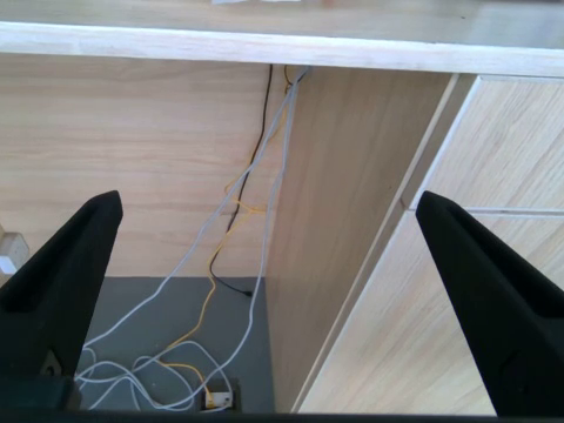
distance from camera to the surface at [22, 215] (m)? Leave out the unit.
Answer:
0.92
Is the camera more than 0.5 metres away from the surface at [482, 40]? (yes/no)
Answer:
no
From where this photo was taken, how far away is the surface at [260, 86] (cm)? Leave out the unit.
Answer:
74
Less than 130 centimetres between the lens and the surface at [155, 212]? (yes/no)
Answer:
yes
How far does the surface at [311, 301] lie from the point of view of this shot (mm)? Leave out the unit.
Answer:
647
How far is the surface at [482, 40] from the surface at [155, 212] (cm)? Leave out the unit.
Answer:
83
